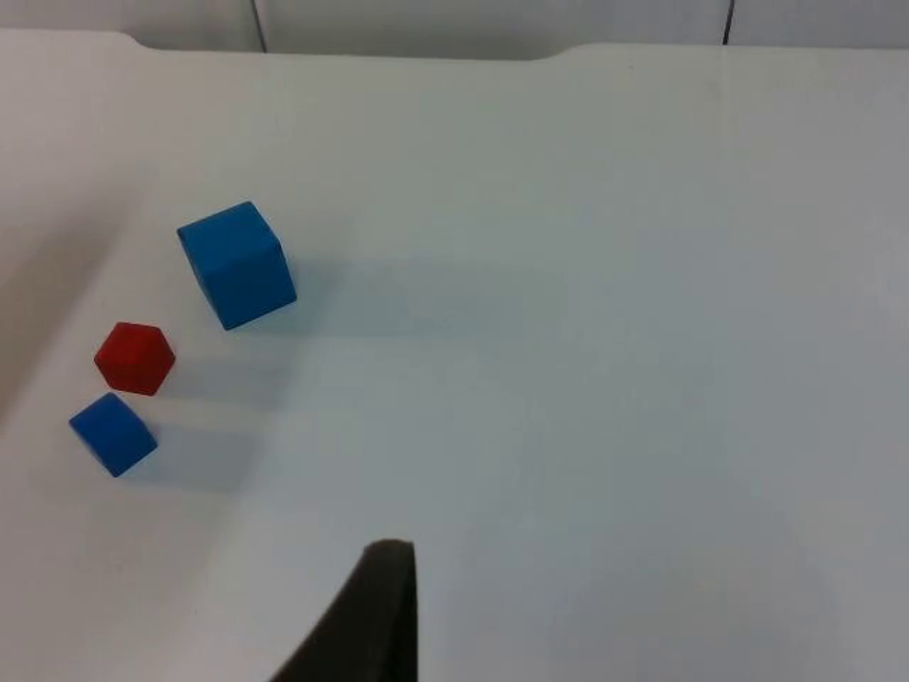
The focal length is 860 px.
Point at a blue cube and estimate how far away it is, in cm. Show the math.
Location: (235, 255)
Endpoints: (217, 213), (261, 314)
Size in the image = sqrt((261 - 217)**2 + (314 - 213)**2) = 110 px
Real size ~ 6.7 cm
Depth = focal length * real size / size in the image = 860 * 6.7 / 110 = 52.4 cm
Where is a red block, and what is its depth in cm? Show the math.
Location: (134, 358)
Endpoints: (106, 340), (165, 377)
Size in the image = sqrt((165 - 106)**2 + (377 - 340)**2) = 70 px
Real size ~ 3.9 cm
Depth = focal length * real size / size in the image = 860 * 3.9 / 70 = 47.9 cm
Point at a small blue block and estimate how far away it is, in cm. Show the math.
Location: (108, 426)
Endpoints: (90, 404), (137, 461)
Size in the image = sqrt((137 - 90)**2 + (461 - 404)**2) = 74 px
Real size ~ 4.0 cm
Depth = focal length * real size / size in the image = 860 * 4.0 / 74 = 46.5 cm
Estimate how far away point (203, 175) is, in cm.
65.0
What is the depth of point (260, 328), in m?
0.545
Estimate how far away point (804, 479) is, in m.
0.450
